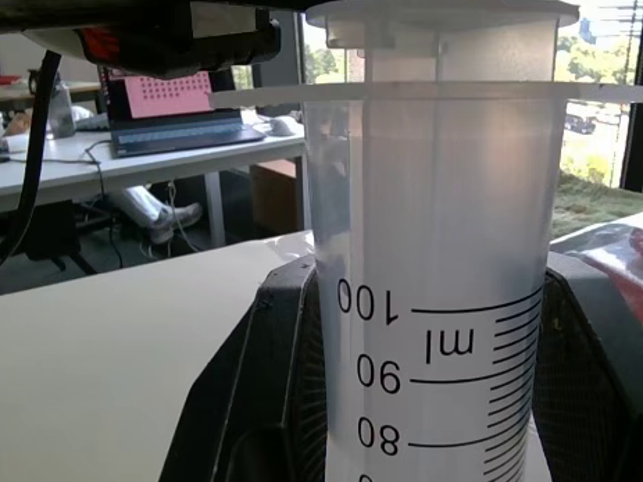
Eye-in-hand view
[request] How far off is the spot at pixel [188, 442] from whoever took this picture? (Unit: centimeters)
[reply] 6.1 centimeters
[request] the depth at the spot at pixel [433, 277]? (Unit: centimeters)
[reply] 7.1 centimeters
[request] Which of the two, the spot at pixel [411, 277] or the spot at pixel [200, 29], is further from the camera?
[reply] the spot at pixel [200, 29]
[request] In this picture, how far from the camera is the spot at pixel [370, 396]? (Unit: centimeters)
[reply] 8.0 centimeters
